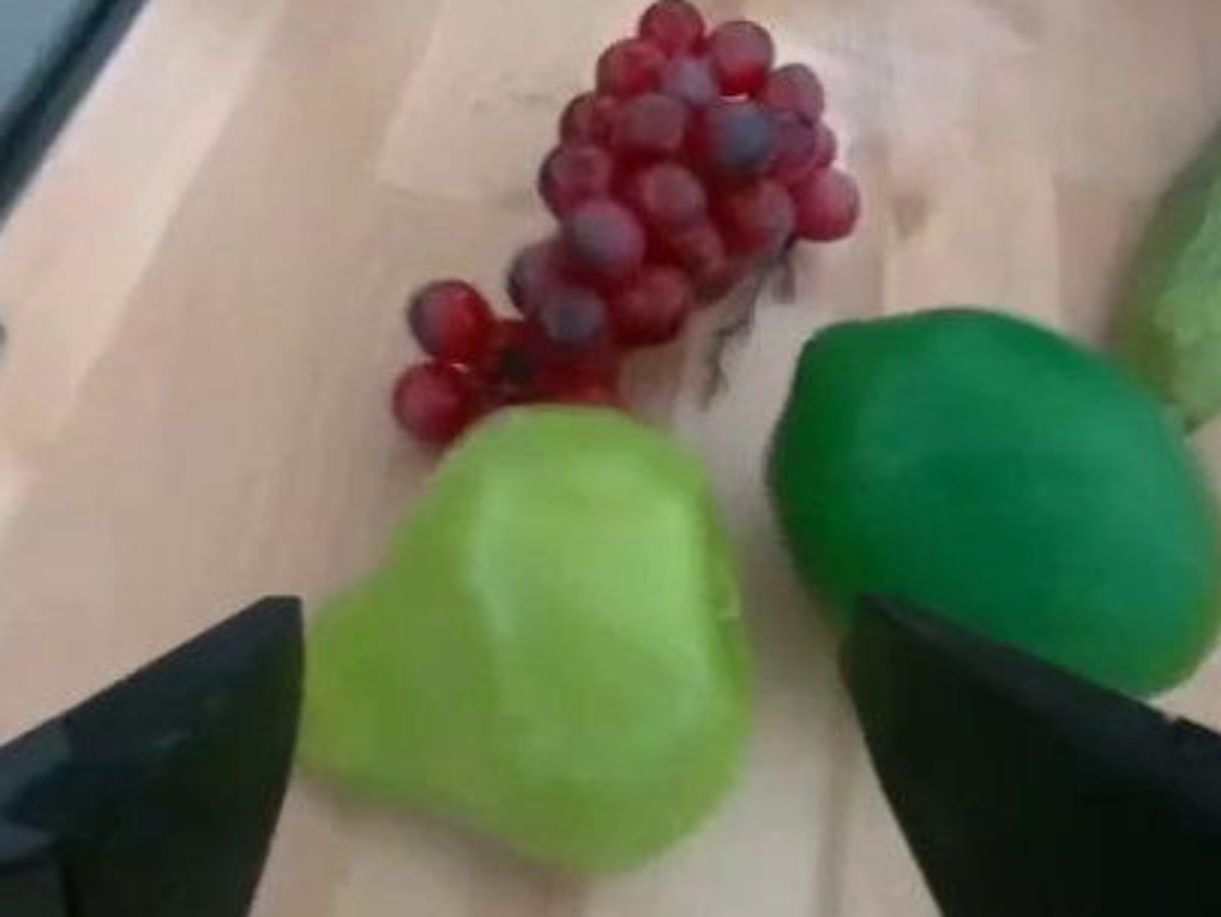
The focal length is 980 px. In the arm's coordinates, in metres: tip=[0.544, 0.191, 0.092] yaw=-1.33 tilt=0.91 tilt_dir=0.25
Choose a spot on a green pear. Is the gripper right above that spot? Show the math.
Green pear: pixel (536, 626)
Going straight down, the gripper lands at: (554, 724)
Offset right in the picture ≈ -0.003 m
Offset up in the picture ≈ 0.013 m
Picture right, in the arm's axes = (cos(yaw), sin(yaw)) = (cos(-1.33), sin(-1.33)) = (0.238, -0.971)
Picture up, in the arm's axes = (-sin(yaw), cos(yaw)) = (0.971, 0.238)
Move = offset right × picture right + offset up × picture up = -0.003 × (0.238, -0.971) + 0.013 × (0.971, 0.238) = (0.012, 0.006) m
New position = tip + move = (0.544, 0.191) + (0.012, 0.006) = (0.556, 0.197) m
Length of the move = √(0.012² + 0.006²) = 0.013 m
Lined up (within 0.02 m)? 0.013 < 0.02, so yes
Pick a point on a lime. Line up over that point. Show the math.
Lime: pixel (993, 491)
Going straight down, the gripper lands at: (554, 724)
Offset right in the picture ≈ 0.074 m
Offset up in the picture ≈ 0.040 m
Picture right, in the arm's axes = (cos(yaw), sin(yaw)) = (cos(-1.33), sin(-1.33)) = (0.238, -0.971)
Picture up, in the arm's axes = (-sin(yaw), cos(yaw)) = (0.971, 0.238)
Move = offset right × picture right + offset up × picture up = 0.074 × (0.238, -0.971) + 0.040 × (0.971, 0.238) = (0.056, -0.062) m
New position = tip + move = (0.544, 0.191) + (0.056, -0.062) = (0.600, 0.129) m
Length of the move = √(0.056² + (-0.062)²) = 0.084 m
Lined up already (within 0.02 m)? 0.084 ≥ 0.02, so no
